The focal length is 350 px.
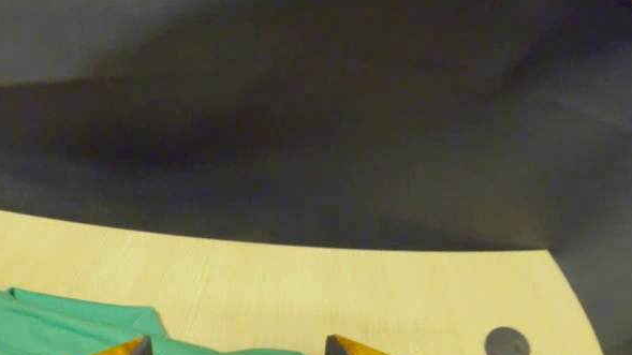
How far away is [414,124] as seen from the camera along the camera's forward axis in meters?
0.293

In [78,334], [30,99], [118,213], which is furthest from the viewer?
[118,213]

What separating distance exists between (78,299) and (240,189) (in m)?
0.198

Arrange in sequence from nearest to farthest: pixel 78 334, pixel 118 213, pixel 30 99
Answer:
1. pixel 78 334
2. pixel 30 99
3. pixel 118 213

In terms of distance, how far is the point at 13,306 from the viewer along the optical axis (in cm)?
17.7

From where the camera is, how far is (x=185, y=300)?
25.3 centimetres

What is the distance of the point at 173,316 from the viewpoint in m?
0.236

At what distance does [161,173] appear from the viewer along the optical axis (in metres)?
0.330

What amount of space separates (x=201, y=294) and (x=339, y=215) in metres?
0.164

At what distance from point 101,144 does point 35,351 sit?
0.243 metres

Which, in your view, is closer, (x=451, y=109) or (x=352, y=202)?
(x=451, y=109)

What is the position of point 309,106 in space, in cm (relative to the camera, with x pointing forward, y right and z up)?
(28.7, -0.4, 6.8)

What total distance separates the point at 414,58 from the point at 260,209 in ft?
0.740

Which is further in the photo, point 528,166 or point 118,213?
point 118,213

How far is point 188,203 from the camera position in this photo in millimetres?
352

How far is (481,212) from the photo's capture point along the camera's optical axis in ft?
1.134

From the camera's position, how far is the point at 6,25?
0.212 metres

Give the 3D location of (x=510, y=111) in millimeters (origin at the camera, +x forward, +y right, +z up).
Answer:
(279, 185, 71)

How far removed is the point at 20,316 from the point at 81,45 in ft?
0.916

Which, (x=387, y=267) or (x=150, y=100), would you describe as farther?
(x=387, y=267)

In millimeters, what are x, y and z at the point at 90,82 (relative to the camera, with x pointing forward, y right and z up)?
(262, -205, 108)

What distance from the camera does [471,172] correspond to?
318 millimetres

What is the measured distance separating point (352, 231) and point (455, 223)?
117 millimetres
